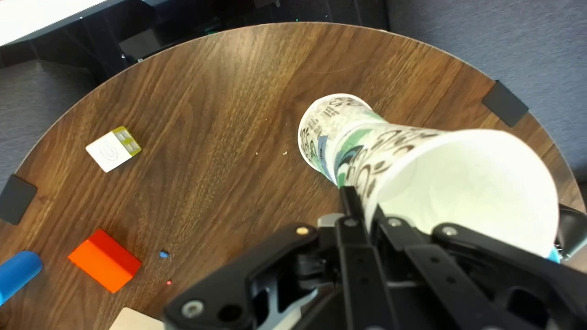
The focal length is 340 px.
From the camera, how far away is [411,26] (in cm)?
103.2

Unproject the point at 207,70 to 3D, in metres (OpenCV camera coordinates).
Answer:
(-0.086, -0.095, 0.330)

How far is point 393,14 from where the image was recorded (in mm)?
1140

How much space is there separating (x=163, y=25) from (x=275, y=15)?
1.345 ft

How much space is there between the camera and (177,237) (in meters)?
0.375

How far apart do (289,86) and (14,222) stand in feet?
1.051

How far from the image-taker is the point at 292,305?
4.60 inches

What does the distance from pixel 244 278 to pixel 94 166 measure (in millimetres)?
315

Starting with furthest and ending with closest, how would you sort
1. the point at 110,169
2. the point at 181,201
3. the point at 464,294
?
the point at 181,201, the point at 110,169, the point at 464,294

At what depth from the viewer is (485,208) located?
17.8 centimetres

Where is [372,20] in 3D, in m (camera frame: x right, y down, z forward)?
(0.292, -0.556, 1.274)

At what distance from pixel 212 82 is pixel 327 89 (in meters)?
0.115

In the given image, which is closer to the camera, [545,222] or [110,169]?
[545,222]

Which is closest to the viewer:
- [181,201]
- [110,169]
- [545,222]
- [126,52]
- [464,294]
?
[464,294]

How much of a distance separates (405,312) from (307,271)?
4.3 cm

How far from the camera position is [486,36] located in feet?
3.140

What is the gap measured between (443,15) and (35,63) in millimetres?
1152

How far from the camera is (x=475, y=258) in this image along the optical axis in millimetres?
110

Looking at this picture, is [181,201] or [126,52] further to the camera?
[126,52]

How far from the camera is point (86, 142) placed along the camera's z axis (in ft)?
1.109

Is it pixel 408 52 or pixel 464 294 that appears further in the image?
pixel 408 52

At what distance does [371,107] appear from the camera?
13.82 inches

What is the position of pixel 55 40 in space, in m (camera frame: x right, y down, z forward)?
(-0.878, -0.466, 1.230)
